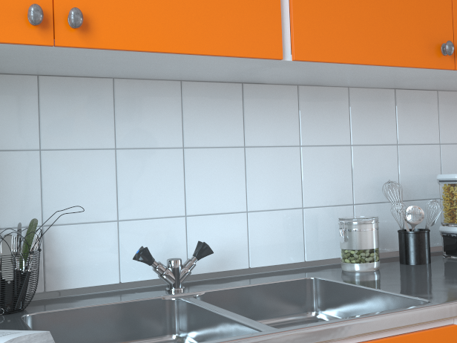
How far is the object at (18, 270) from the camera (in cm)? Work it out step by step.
Opposite edges: (17, 230), (20, 305)
Actual size ≈ 16.9 cm
Apparent size = √((20 − 17)² + (305 − 230)²) = 75 px
Focal length ≈ 660 px
Depth = focal length × actual size ÷ apparent size = 660 × 16.9 ÷ 75 = 148.7 cm
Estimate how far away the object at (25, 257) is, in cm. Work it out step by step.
Opposite edges: (32, 219), (21, 296)
Actual size ≈ 17.9 cm
Apparent size = √((32 − 21)² + (296 − 219)²) = 78 px
Depth = focal length × actual size ÷ apparent size = 660 × 17.9 ÷ 78 = 151.5 cm
